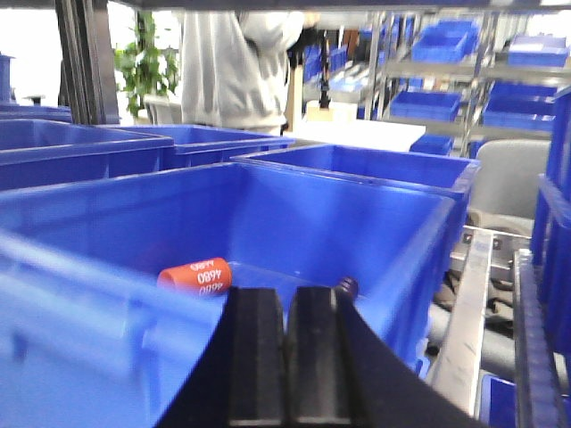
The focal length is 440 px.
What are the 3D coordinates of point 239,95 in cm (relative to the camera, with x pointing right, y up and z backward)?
(-15.4, 36.0, -151.7)

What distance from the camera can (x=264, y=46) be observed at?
1443 millimetres

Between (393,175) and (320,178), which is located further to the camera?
(393,175)

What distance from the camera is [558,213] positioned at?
51.2cm

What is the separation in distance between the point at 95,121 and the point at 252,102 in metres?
0.567

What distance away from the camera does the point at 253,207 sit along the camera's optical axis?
2.095 feet

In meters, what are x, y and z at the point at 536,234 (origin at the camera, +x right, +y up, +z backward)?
(0.447, -0.062, -0.786)

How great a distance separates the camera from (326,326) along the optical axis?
0.332ft

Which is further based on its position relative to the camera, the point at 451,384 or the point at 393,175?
the point at 393,175

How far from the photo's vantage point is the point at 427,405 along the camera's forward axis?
0.239ft

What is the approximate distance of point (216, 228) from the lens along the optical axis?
2.027ft

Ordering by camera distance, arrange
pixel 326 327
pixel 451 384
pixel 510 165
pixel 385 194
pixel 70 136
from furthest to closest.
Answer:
pixel 510 165
pixel 70 136
pixel 385 194
pixel 451 384
pixel 326 327

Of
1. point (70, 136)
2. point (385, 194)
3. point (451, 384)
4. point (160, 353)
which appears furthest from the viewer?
point (70, 136)

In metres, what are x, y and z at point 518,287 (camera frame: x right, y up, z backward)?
(0.372, -0.139, -0.705)

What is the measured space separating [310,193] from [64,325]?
0.407 meters

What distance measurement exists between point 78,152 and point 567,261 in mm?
596

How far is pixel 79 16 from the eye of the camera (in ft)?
3.346

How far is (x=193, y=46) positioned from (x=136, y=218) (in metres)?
1.273

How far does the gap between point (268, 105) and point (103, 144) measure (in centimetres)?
98.3

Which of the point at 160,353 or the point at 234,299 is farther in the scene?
the point at 160,353

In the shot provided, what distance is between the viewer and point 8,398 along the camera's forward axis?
0.287m

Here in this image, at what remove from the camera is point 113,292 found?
21.6cm

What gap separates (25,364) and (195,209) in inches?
12.62
